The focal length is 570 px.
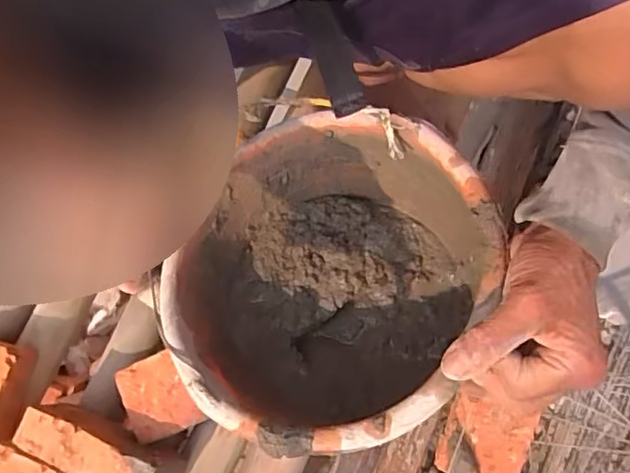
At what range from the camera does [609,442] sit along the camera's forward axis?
2216 mm

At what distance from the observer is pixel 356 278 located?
527 mm

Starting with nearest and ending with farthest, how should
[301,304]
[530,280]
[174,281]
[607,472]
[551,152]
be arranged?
[530,280] → [174,281] → [301,304] → [551,152] → [607,472]

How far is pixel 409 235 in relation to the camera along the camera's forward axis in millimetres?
540

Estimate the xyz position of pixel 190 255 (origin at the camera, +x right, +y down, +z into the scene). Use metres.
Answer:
(-0.109, 0.016, 0.499)

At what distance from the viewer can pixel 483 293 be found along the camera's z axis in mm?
382

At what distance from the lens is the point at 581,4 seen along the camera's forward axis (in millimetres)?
254

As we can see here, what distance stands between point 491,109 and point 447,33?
1086 millimetres

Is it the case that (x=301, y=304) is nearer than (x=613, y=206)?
No

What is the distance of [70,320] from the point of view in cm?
64.0

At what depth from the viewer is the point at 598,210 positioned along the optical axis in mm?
359

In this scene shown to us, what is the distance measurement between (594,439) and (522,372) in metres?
2.21

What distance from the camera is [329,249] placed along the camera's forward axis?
531mm

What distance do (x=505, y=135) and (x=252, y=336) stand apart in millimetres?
993

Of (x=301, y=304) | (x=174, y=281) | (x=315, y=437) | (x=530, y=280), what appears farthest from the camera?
(x=301, y=304)

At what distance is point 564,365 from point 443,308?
16.8cm

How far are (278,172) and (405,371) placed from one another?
8.32 inches

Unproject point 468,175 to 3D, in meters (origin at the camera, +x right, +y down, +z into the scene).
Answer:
(0.112, -0.045, 0.416)

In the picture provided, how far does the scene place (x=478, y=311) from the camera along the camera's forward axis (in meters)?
0.38

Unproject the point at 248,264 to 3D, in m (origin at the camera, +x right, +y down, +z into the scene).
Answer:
(-0.063, 0.027, 0.543)

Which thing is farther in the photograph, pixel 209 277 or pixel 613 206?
pixel 209 277

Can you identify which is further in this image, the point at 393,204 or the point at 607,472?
the point at 607,472

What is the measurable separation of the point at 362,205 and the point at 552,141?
274mm
